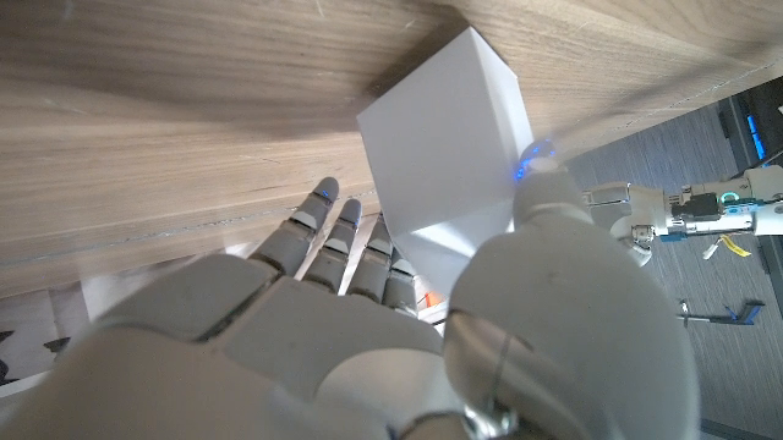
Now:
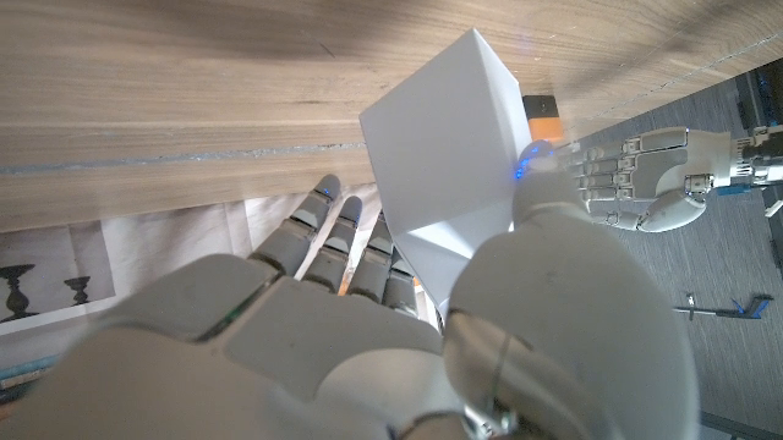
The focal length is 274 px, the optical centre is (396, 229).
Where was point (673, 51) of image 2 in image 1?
[626, 106]
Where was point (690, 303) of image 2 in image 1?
[684, 310]
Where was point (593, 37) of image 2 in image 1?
[540, 111]
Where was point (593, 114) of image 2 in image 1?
[565, 148]
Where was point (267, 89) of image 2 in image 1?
[223, 187]
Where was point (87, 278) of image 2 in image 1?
[67, 338]
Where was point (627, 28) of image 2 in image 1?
[571, 102]
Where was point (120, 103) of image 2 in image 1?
[78, 216]
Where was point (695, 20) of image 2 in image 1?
[637, 88]
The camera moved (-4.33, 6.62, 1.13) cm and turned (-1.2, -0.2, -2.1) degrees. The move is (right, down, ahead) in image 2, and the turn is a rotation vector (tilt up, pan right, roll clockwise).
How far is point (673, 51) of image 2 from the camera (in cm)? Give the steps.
Match in image 1: (626, 106)
Lens distortion: small, but non-square pixels can throw off triangulation
Depth by eye ≈ 37.3 cm
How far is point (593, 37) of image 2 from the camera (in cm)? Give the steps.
Match in image 1: (540, 111)
Lens distortion: small, but non-square pixels can throw off triangulation
Depth by eye ≈ 28.7 cm
